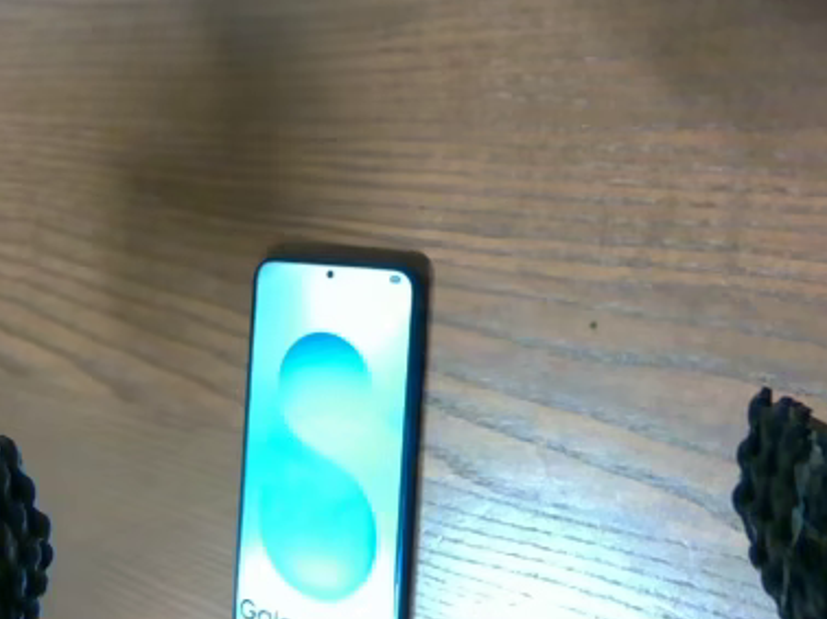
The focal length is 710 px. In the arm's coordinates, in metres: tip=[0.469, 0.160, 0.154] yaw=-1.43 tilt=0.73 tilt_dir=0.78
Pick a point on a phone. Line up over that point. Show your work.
Phone: at (340, 316)
Spot straight below the gripper: (592, 400)
Gap right in the picture ≈ -0.091 m
Gap up in the picture ≈ 0.028 m
Picture right, in the arm's axes = (cos(yaw), sin(yaw)) = (cos(-1.43), sin(-1.43)) = (0.140, -0.990)
Picture up, in the arm's axes = (-sin(yaw), cos(yaw)) = (0.990, 0.140)
Move = gap right × picture right + gap up × picture up = -0.091 × (0.140, -0.990) + 0.028 × (0.990, 0.140) = (0.015, 0.094) m
Target = tip + move = (0.469, 0.160) + (0.015, 0.094) = (0.484, 0.254) m
Distance to move = √(0.015² + 0.094²) = 0.095 m
Already lined up (within 0.02 m)? 0.095 ≥ 0.02, so no
